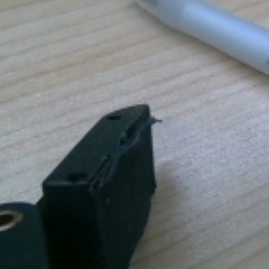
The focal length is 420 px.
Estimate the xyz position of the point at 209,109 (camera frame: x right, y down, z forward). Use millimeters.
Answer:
(21, -7, 117)

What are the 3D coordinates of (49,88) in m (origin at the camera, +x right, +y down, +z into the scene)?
(-0.024, -0.014, 0.132)

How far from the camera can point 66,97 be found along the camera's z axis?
129mm

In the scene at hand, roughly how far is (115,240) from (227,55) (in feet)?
0.234

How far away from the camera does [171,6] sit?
5.06 inches

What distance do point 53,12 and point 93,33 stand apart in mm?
17

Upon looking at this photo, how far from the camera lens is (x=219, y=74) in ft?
0.400

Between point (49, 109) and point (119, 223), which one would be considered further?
point (49, 109)

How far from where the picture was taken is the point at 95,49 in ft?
0.444

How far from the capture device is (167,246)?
0.338ft

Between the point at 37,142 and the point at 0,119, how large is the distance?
14 millimetres

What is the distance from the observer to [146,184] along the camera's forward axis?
0.305 ft

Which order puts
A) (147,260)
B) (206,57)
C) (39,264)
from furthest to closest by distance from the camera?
(206,57)
(147,260)
(39,264)

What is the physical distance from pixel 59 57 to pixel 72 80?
0.010 meters

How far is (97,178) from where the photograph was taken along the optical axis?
7.1 cm

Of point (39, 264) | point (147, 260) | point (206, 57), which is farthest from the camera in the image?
point (206, 57)

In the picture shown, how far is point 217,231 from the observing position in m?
0.102

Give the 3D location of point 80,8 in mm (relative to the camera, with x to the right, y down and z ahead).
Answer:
(-17, -42, 145)

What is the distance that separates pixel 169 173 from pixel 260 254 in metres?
0.031

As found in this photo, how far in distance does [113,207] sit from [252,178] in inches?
1.78

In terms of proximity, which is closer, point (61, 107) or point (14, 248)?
point (14, 248)

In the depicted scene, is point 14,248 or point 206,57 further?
point 206,57

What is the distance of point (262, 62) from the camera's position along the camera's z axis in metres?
0.114
